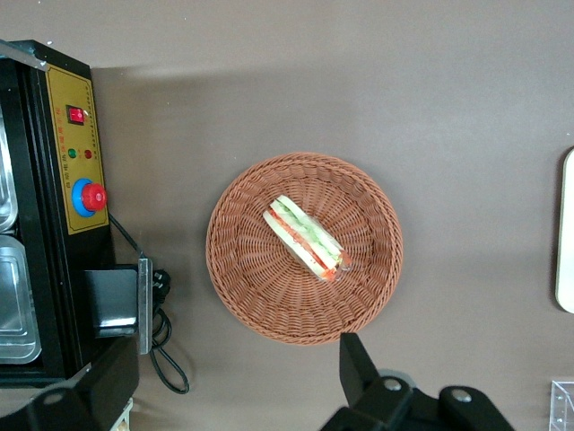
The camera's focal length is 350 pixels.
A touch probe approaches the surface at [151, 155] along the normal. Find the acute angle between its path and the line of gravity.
0°

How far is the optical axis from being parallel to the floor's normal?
9°

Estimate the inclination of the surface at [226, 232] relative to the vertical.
31°

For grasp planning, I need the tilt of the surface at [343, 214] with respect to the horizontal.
2°

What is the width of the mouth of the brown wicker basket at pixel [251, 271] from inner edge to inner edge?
273 mm

